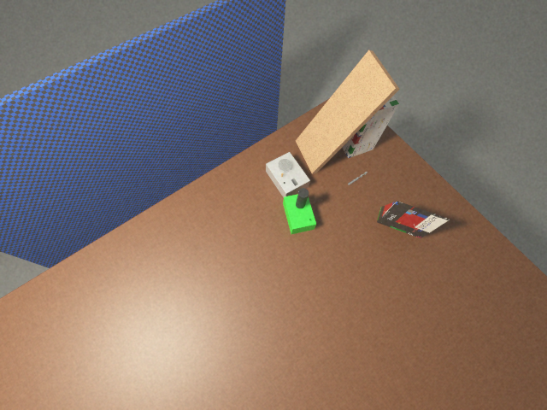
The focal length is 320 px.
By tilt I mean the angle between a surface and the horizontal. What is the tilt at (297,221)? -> about 0°
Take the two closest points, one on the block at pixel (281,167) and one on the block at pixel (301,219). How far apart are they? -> about 0.7 cm
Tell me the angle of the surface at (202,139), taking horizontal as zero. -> about 90°
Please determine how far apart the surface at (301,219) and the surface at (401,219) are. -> about 20.3 cm
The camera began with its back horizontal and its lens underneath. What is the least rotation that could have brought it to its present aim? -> about 23°
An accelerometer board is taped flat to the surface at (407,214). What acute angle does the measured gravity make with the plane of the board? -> about 0°
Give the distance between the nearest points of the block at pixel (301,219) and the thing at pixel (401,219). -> about 14.1 cm
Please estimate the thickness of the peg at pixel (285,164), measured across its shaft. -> about 3.1 cm
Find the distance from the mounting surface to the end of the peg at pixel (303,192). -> about 5.8 cm
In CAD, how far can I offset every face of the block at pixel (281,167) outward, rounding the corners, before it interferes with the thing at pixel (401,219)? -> about 16.8 cm
